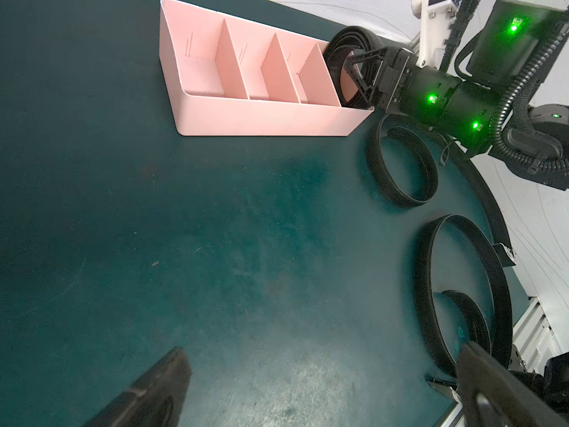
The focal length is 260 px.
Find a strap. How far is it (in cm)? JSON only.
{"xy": [402, 133], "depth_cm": 52.8}
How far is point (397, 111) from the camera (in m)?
0.316
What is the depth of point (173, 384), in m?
0.080
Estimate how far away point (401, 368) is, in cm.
37.1
